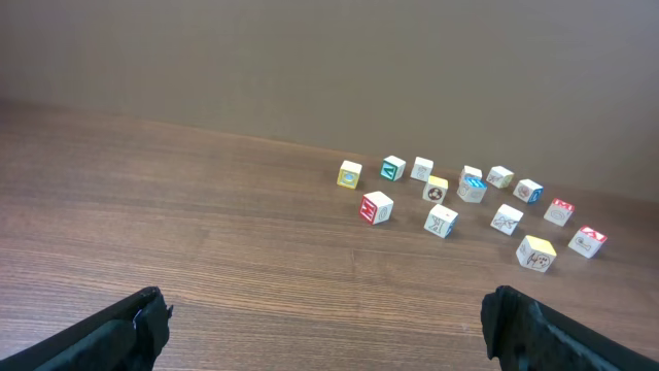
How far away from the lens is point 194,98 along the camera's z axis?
0.58m

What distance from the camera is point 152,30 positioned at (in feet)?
1.73

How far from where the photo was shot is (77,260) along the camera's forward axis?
0.989 ft

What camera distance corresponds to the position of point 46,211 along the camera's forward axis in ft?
1.14

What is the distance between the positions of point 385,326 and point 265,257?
13.8 centimetres

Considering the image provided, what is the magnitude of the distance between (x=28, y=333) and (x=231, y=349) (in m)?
0.14

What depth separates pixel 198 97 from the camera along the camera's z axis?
23.01 inches

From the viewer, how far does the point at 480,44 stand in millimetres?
545

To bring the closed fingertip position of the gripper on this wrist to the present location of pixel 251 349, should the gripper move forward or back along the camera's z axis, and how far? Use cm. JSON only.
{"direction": "forward", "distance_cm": 16.4}

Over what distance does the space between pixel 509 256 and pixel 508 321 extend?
0.40m

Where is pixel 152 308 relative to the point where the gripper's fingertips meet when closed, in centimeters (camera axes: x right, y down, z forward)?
(-4.7, -0.1, -0.6)

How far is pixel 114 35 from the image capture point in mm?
531

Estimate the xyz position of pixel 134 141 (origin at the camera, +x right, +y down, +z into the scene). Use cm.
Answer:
(-30.3, -6.9, 51.5)

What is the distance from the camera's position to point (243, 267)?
333 millimetres

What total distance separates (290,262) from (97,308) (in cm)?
17.0

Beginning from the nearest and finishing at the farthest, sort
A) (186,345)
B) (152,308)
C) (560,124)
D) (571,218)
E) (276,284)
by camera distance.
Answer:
(152,308), (186,345), (276,284), (571,218), (560,124)

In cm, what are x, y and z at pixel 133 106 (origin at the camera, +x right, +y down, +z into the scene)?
(-35.0, -14.2, 59.0)

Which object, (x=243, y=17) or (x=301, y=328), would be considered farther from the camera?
(x=243, y=17)

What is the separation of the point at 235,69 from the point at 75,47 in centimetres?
25.8

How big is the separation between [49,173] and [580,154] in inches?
34.33

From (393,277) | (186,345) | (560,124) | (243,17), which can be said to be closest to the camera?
(186,345)

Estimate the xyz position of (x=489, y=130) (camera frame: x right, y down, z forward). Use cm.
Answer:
(29.9, -10.5, 62.3)

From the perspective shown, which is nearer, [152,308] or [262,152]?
[152,308]

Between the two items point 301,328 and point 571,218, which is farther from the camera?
point 571,218

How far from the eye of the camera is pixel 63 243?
0.32 m

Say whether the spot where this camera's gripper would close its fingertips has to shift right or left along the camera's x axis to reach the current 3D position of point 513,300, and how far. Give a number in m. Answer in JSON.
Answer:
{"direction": "right", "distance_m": 0.047}

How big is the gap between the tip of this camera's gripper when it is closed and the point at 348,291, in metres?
0.25
